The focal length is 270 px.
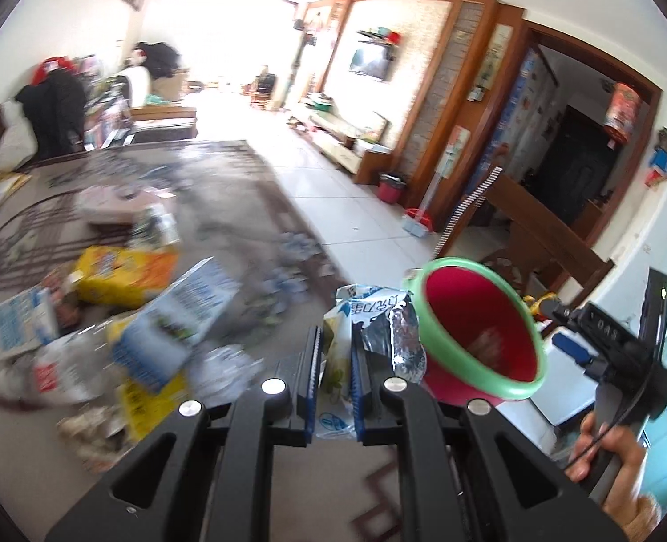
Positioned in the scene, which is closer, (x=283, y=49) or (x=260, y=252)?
(x=260, y=252)

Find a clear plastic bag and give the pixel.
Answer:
(66, 372)

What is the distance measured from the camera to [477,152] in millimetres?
1901

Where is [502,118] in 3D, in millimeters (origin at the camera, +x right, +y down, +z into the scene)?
(1419, -1271, 1713)

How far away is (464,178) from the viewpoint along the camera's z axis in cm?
203.4

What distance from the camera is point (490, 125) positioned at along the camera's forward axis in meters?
1.739

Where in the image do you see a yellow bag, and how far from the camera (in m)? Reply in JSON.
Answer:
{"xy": [124, 274], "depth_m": 0.226}

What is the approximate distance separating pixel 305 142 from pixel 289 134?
0.986 ft

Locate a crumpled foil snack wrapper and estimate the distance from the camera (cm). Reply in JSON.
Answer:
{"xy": [373, 323], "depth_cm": 11.2}

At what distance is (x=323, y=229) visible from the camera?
1841 mm

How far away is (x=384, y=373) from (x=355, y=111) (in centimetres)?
352.4

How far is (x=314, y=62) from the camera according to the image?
339.5 centimetres

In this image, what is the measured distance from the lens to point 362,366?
88 millimetres

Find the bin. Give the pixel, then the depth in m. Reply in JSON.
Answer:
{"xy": [480, 337], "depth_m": 0.435}

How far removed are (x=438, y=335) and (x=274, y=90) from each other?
203.23 inches

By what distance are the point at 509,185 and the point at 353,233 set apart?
140.3cm

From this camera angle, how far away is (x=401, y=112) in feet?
7.899

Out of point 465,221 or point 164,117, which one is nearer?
point 465,221

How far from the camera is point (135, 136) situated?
4.303ft

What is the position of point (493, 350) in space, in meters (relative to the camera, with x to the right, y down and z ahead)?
(0.280, 0.141, 0.408)

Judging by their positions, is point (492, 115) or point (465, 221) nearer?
point (465, 221)
